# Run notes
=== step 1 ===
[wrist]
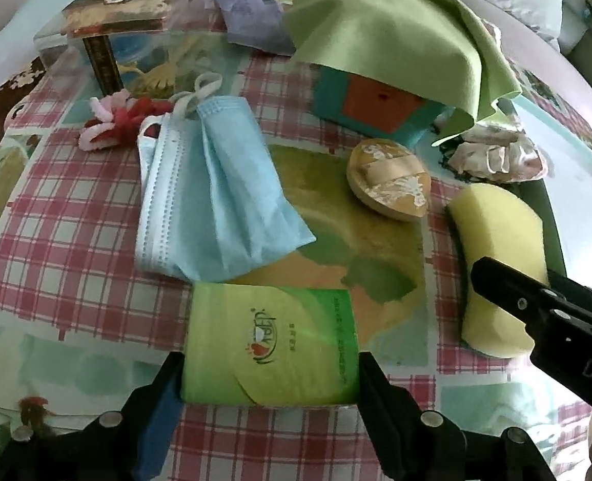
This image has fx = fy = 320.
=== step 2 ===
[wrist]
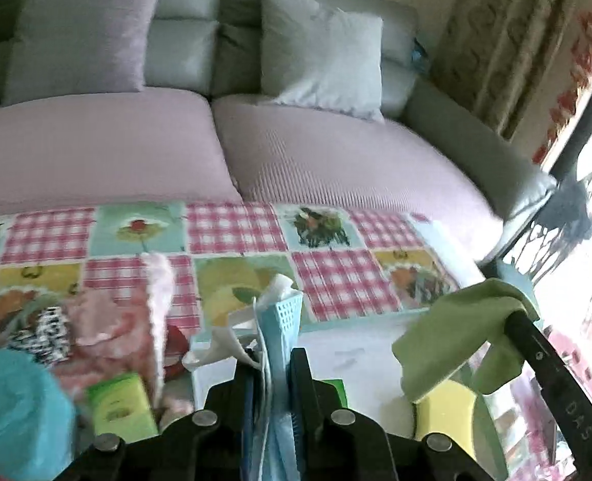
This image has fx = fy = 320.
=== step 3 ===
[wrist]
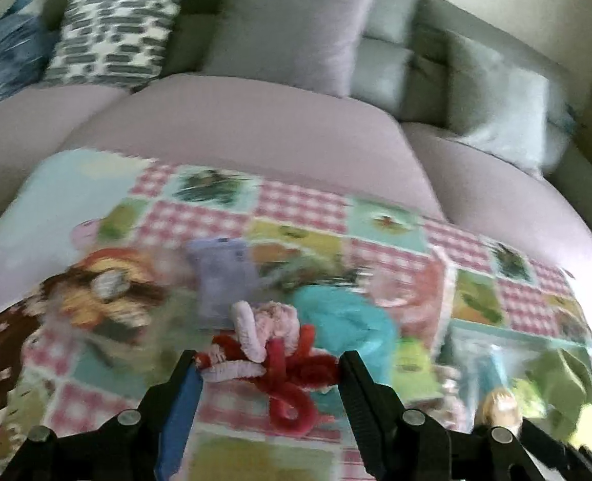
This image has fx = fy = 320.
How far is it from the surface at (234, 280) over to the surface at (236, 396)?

around 4.4 in

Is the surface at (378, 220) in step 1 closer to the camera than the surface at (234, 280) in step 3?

yes

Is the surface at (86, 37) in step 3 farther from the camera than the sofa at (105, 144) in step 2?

yes

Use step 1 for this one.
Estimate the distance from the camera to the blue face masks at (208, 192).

around 5.2 in

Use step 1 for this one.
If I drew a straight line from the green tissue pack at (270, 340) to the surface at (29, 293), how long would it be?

around 4.9 in

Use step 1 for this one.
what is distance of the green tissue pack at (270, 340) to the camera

around 4.1 in

